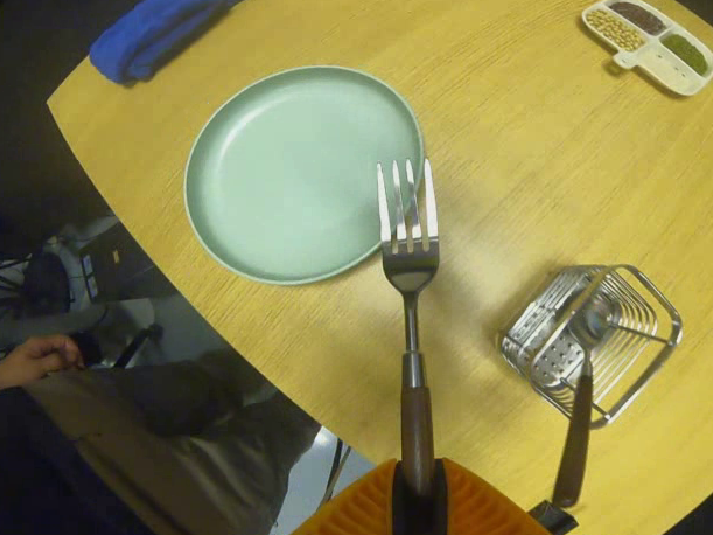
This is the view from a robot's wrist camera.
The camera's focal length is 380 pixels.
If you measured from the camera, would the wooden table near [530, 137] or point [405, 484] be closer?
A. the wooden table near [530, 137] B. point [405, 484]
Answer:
B. point [405, 484]
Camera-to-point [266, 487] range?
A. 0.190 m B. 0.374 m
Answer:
B. 0.374 m
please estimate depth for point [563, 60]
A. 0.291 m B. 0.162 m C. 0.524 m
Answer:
A. 0.291 m
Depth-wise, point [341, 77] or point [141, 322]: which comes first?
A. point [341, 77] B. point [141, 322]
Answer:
A. point [341, 77]
